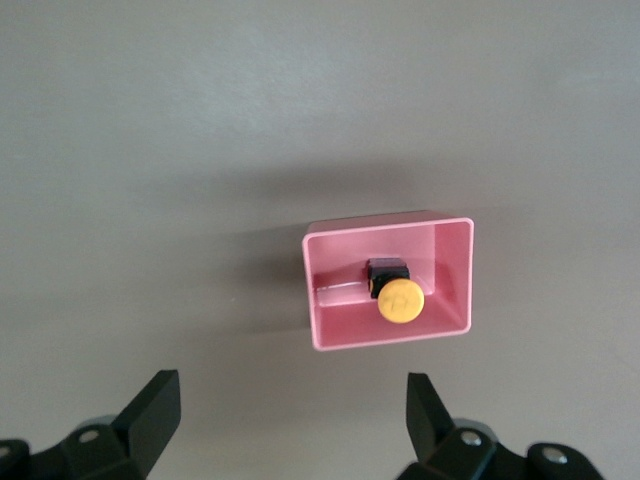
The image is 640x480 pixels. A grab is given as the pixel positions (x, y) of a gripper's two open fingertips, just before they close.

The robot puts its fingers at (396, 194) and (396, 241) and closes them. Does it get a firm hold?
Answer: Yes

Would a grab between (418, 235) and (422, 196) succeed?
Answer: Yes

